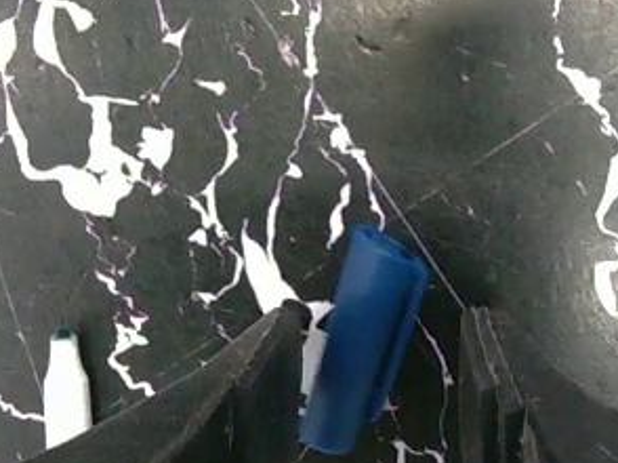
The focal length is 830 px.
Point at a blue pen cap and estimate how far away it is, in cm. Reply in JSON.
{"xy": [383, 285], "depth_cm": 14.3}
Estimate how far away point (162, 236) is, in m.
0.15
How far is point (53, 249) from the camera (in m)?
0.16
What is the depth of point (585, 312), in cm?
15.2
